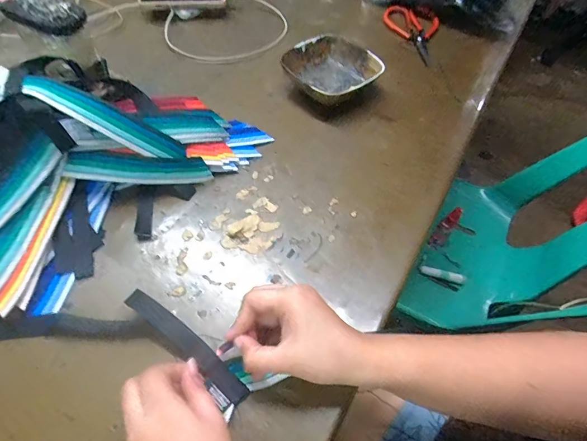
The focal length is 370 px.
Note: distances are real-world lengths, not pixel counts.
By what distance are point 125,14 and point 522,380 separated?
77.9 centimetres

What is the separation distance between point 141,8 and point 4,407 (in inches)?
24.79

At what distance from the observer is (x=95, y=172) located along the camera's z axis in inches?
15.70

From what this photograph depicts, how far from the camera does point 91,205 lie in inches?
15.96

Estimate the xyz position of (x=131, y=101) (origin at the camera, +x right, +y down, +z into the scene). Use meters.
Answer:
(-0.190, -0.139, 0.430)

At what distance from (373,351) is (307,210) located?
0.188 meters

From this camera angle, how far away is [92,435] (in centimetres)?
29.7

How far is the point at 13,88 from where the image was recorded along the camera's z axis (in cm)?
35.0

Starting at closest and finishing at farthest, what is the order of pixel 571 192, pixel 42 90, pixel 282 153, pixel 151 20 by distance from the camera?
1. pixel 42 90
2. pixel 282 153
3. pixel 151 20
4. pixel 571 192

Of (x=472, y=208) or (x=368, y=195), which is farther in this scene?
(x=472, y=208)

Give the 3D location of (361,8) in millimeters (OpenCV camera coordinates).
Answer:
(142, -438, 761)

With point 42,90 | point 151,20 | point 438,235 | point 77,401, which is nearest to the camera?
point 77,401

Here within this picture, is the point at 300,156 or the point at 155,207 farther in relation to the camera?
the point at 300,156

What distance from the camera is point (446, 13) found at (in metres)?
0.681

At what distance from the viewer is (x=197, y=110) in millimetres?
475

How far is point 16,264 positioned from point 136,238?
0.109 metres

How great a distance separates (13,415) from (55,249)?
151 millimetres

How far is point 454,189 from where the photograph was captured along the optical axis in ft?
2.774

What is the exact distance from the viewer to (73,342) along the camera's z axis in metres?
0.335

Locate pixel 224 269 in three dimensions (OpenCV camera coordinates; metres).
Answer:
(-0.072, 0.051, 0.381)

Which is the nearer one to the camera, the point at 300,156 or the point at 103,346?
the point at 103,346

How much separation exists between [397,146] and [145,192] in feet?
1.075

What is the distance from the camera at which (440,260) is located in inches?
30.46
